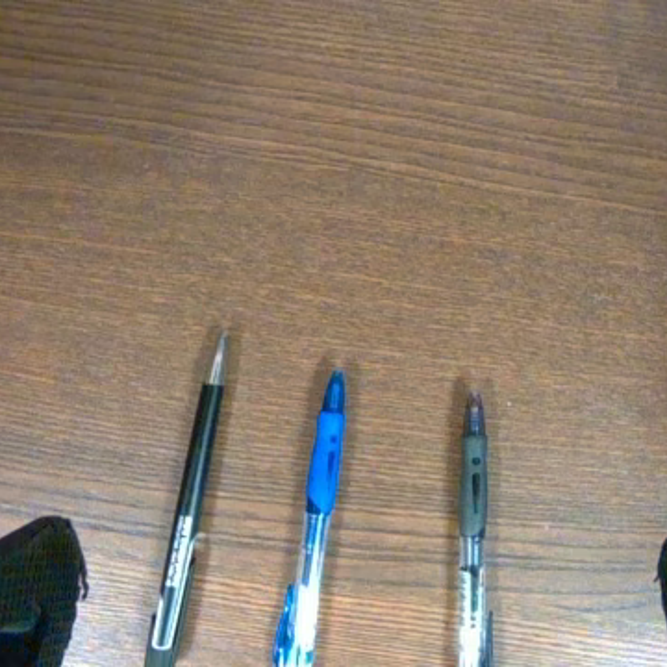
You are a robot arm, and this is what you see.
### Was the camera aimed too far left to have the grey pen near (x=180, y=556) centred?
No.

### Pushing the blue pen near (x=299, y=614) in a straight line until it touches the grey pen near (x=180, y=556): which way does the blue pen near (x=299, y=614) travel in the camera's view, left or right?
Left.

